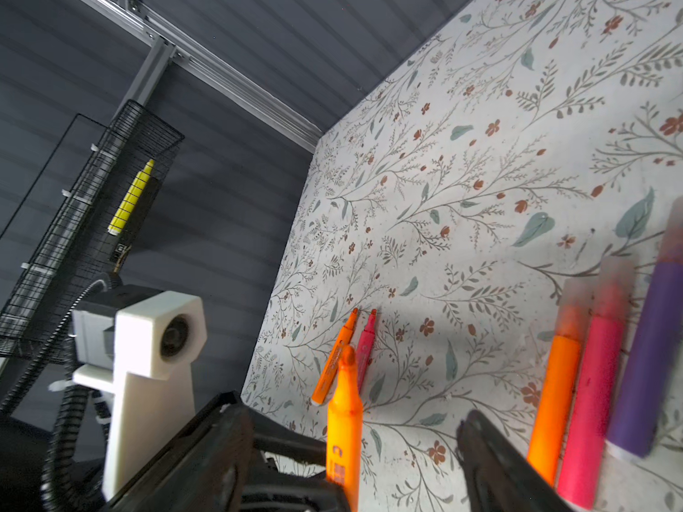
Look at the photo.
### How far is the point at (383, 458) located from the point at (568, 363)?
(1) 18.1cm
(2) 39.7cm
(1) 18.1cm

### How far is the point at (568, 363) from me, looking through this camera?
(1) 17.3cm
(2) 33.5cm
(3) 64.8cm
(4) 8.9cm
(1) 17.3cm

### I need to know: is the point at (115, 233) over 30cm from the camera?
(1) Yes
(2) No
(1) Yes

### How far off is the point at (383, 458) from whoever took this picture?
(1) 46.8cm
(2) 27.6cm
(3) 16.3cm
(2) 27.6cm

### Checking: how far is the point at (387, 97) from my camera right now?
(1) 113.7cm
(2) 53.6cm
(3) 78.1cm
(2) 53.6cm

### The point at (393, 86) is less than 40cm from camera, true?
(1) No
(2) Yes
(1) No

